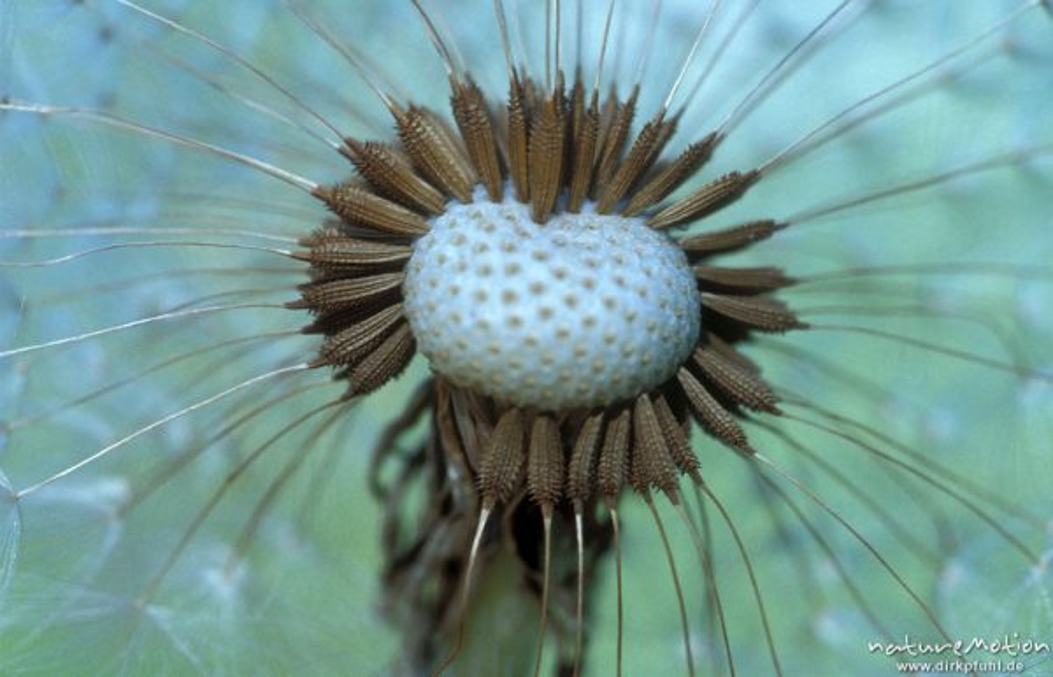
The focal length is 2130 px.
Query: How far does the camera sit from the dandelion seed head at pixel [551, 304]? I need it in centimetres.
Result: That's 5.8 centimetres.
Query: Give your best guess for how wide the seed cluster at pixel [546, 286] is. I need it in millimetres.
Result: Probably around 14 millimetres.
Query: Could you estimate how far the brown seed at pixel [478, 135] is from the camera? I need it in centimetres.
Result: The depth is 6.0 centimetres.
